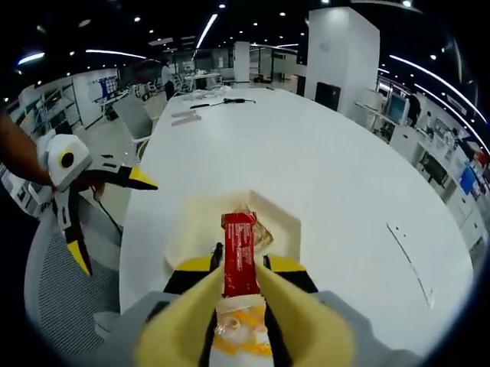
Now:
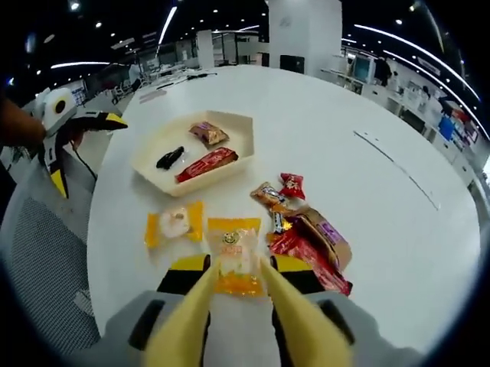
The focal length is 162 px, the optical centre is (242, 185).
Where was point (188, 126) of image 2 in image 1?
[228, 208]
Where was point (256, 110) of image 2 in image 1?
[300, 186]
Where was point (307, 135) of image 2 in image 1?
[345, 237]
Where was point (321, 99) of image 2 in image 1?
[363, 167]
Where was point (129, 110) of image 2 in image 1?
[160, 130]
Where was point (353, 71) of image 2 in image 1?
[387, 109]
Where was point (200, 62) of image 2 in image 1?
[235, 73]
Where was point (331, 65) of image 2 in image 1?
[365, 99]
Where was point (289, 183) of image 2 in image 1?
hidden
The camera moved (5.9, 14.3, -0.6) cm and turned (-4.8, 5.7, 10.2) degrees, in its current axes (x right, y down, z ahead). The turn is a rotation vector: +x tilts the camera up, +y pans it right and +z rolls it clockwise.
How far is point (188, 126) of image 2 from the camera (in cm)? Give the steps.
Match in image 1: (228, 208)
Lens distortion: too large to triangulate
Estimated depth ≈ 30.7 cm
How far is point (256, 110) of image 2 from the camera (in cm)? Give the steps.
Match in image 1: (300, 186)
Lens distortion: too large to triangulate
Estimated depth ≈ 38.0 cm
